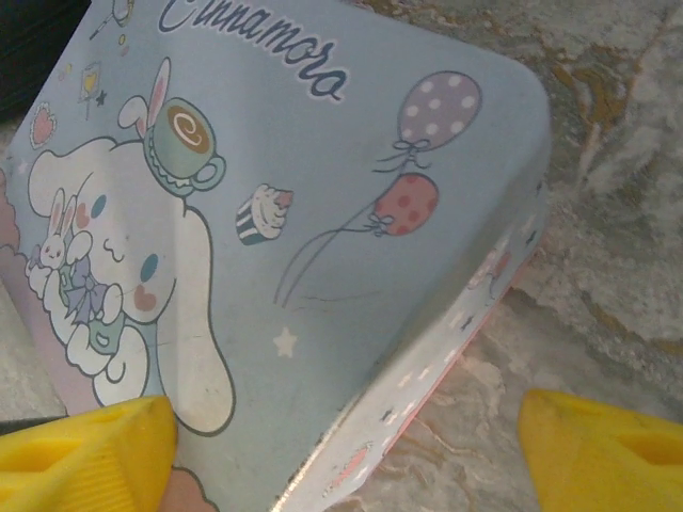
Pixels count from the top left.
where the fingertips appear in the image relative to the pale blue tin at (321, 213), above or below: Below.
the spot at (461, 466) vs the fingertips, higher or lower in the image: Lower.
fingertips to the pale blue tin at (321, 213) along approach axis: 1.5 cm.
